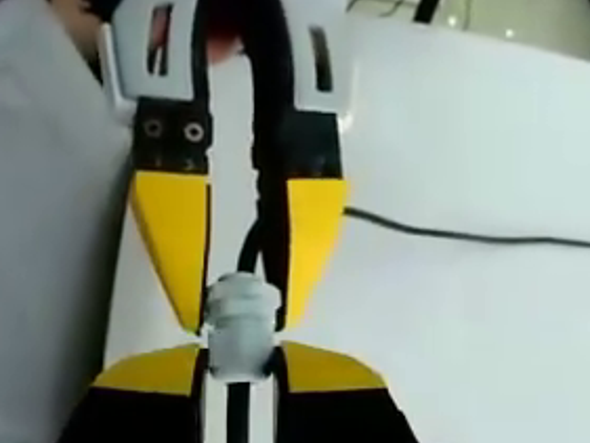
depth margin the surface at 402,374 over the surface at 194,370 ... 8.2 in.
nearest to cam (the surface at 565,185|the surface at 336,171) ... The surface at 336,171.
the surface at 320,164 depth ... 5.4 in.
the surface at 194,370 to the surface at 108,252 dist ... 10.0 in.
distance camera to the surface at 404,57 ... 19.5 in.
the surface at 108,252 observed depth ... 12.6 in.
distance between the surface at 565,185 and the surface at 336,171 ... 16.7 in.
